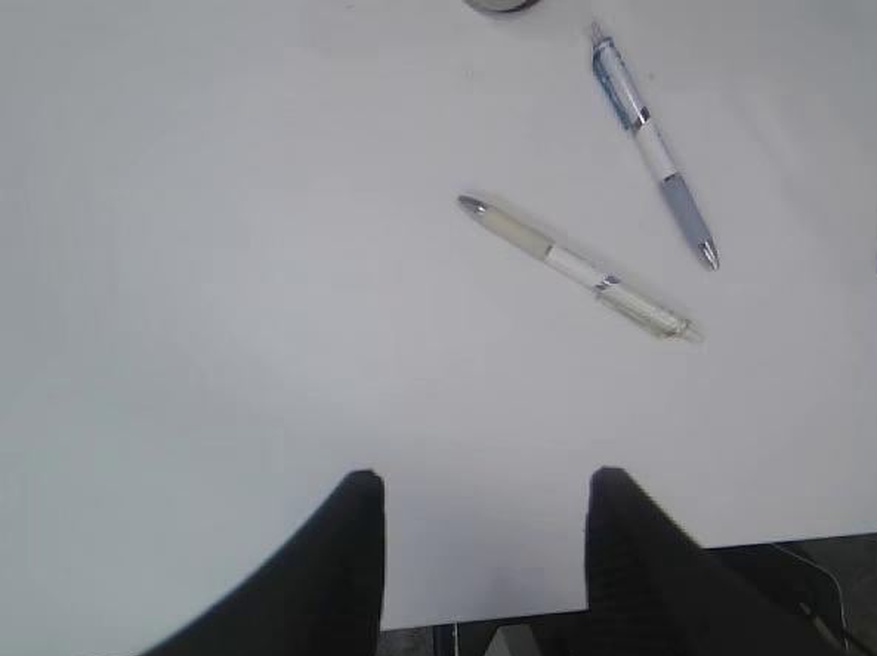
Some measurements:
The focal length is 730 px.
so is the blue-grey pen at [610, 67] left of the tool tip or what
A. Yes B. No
B
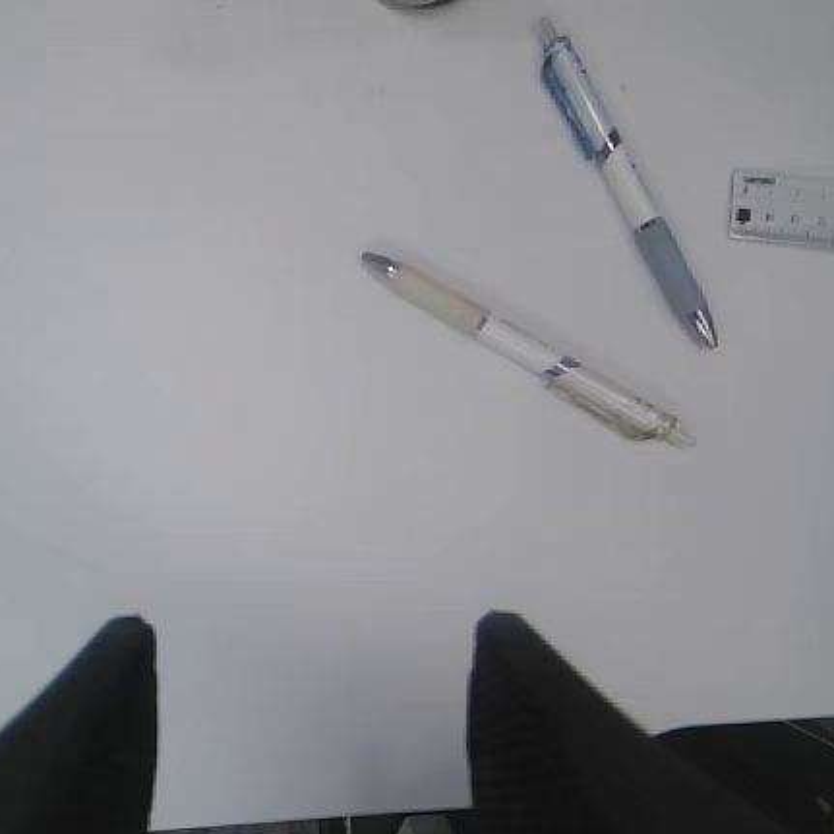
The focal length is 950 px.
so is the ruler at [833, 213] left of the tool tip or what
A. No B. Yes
A
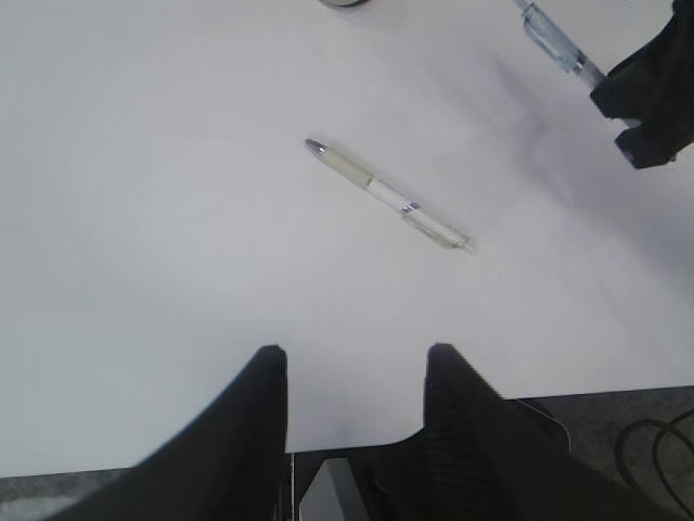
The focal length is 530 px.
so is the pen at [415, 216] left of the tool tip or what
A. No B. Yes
A
